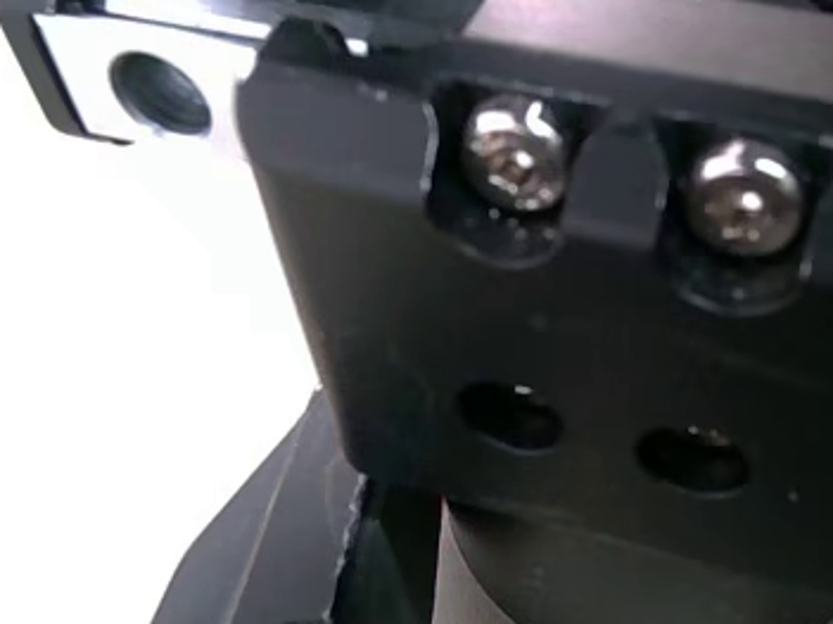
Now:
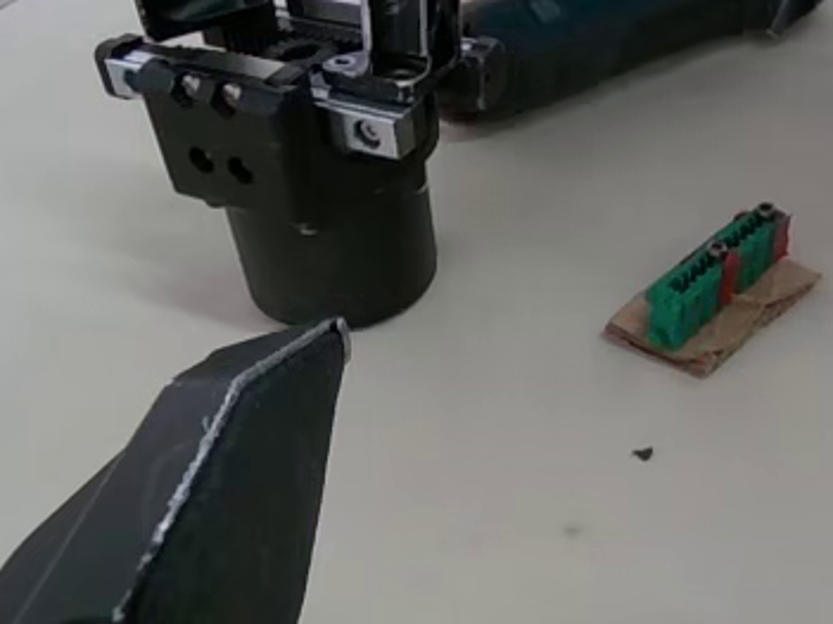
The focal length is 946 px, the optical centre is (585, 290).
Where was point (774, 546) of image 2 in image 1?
out of view
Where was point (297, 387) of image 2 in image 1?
on the gripper
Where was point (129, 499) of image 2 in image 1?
on the gripper
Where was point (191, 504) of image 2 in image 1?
on the gripper
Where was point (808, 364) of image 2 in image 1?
out of view
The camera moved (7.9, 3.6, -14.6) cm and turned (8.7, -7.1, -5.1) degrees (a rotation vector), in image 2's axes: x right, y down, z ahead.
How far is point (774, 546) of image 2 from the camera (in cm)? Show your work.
Same point in image 1: out of view, so can't triangulate
Depth ≈ 17.0 cm
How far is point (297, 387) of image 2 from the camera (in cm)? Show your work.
Same point in image 1: it moves with the camera, so can't triangulate
Depth ≈ 8.8 cm
